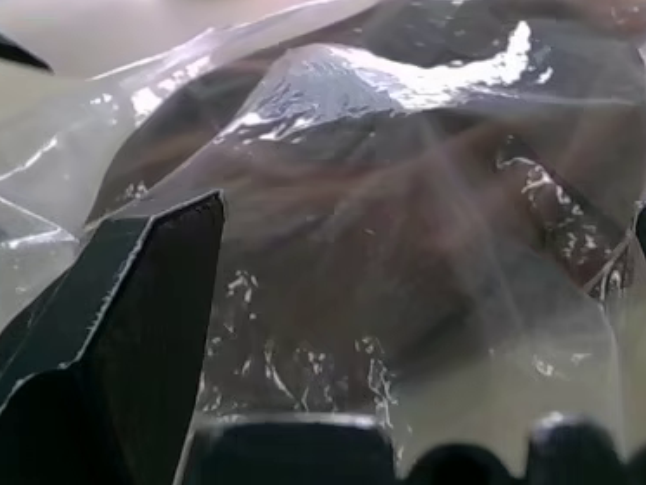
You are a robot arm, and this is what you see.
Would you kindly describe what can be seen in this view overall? Shiny, crinkled transparent plastic fills most of the view, with a blurry dark brownish or greyish item visible through it. Dark gripper parts show along the left and bottom edges. The background is pale and out of focus.
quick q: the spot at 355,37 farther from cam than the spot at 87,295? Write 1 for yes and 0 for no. 1
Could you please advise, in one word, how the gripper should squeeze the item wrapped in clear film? Gently
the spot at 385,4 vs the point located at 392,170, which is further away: The spot at 385,4
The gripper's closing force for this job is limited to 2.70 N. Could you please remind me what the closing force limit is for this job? 2.70 N
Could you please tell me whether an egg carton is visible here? No, there isn't one.
